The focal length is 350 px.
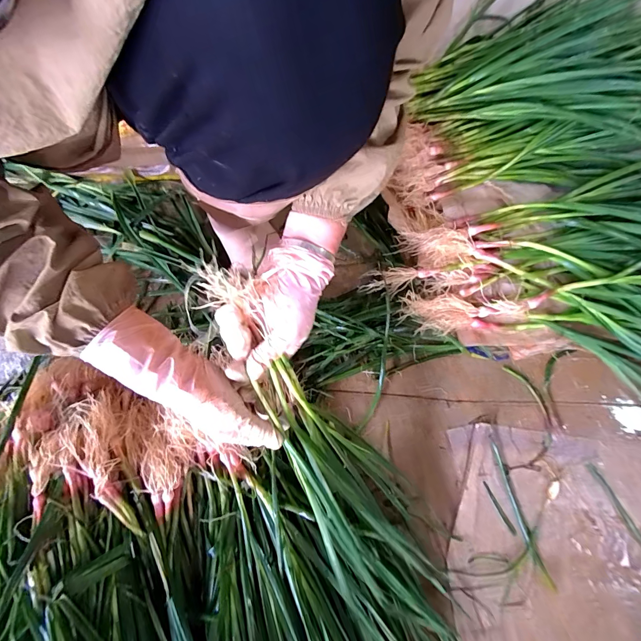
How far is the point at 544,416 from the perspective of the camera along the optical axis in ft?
1.90

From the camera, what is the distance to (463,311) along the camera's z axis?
576mm

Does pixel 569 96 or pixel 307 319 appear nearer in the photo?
pixel 307 319

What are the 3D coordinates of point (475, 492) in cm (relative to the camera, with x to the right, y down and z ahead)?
(24.0, 26.6, 54.5)

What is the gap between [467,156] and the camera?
0.62 metres

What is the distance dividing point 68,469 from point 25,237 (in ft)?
0.96

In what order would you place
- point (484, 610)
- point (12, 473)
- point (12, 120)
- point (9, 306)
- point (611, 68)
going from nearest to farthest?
point (12, 120) → point (9, 306) → point (12, 473) → point (484, 610) → point (611, 68)

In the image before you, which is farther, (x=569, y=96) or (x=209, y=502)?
(x=569, y=96)

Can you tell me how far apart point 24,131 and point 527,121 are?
734 millimetres

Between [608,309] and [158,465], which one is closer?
[158,465]

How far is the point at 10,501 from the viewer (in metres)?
0.42

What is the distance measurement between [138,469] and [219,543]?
0.14 m

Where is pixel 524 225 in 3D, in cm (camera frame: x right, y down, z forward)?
(33.1, -15.4, 57.1)

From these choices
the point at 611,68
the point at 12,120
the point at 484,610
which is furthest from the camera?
the point at 611,68

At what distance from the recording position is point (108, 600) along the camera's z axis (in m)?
0.39

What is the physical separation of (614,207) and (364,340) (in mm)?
439

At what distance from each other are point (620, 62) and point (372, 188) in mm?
573

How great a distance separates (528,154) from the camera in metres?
0.62

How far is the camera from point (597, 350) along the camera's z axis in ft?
1.89

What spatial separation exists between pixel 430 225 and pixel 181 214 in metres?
0.45

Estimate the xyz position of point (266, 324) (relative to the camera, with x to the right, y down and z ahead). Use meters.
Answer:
(-0.056, 0.004, 0.362)

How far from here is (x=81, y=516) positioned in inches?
16.32

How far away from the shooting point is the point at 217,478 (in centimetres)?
45.4
